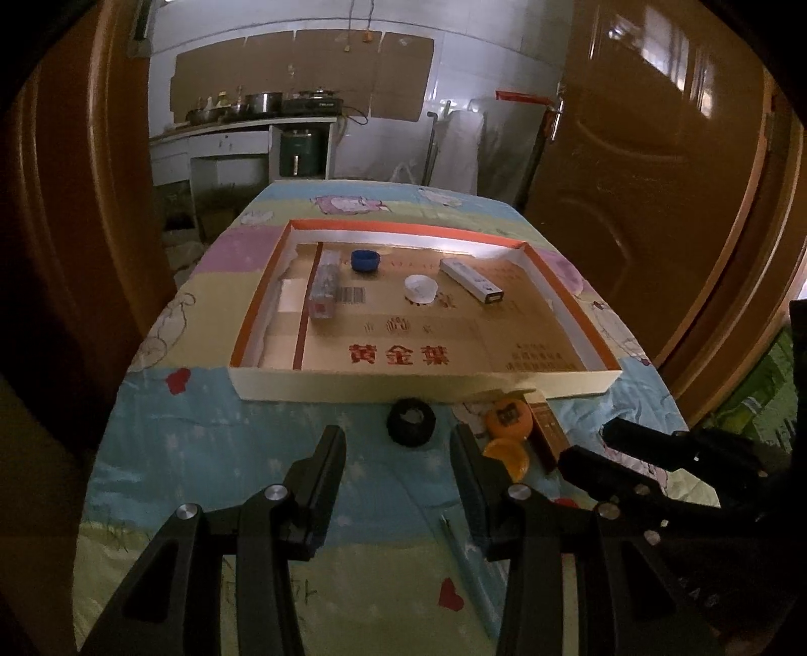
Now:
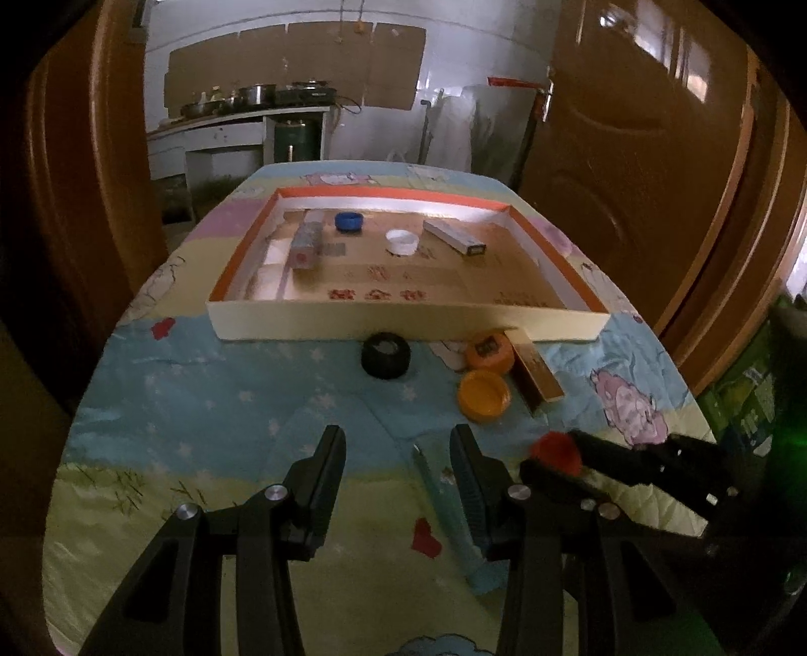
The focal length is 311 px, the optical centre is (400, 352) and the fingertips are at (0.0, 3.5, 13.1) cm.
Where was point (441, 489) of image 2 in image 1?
[466, 555]
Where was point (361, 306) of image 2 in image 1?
[387, 373]
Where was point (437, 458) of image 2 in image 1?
[462, 528]
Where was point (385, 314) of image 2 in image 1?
[411, 381]
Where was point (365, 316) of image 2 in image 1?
[391, 383]
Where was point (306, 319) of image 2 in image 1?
[331, 384]
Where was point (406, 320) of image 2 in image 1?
[431, 386]
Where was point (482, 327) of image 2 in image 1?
[503, 390]
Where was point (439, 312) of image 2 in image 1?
[463, 378]
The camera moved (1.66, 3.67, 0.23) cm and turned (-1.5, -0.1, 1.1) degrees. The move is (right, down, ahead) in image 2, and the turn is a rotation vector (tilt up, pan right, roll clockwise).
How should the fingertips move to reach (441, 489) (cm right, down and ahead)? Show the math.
In image 1: (466, 555)
Lens distortion: too large to triangulate
Depth ≈ 12.9 cm
Right of the camera ≈ 1.9 cm
Down from the camera ≈ 6.2 cm
Offset = (right, down, depth) − fingertips = (1.9, 6.2, 12.9) − (0.0, 3.5, 13.1) = (1.9, 2.7, -0.2) cm
Between the fingers? no
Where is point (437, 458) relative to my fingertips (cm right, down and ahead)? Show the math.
In image 1: (462, 528)
Lens distortion: too large to triangulate
Depth ≈ 14.0 cm
Right of the camera ≈ 1.8 cm
Down from the camera ≈ 5.0 cm
Offset = (right, down, depth) − fingertips = (1.8, 5.0, 14.0) − (0.0, 3.5, 13.1) = (1.8, 1.5, 0.9) cm
Between the fingers? maybe
